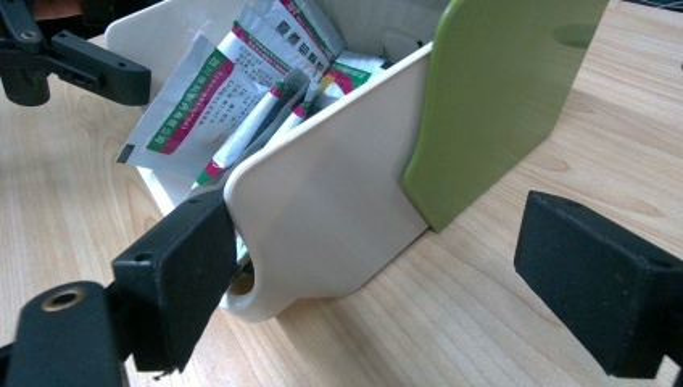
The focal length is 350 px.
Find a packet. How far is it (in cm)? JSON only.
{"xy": [210, 95], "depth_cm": 17.2}
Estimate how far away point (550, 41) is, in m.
0.153
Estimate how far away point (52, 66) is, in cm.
15.9
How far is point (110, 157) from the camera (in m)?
0.282
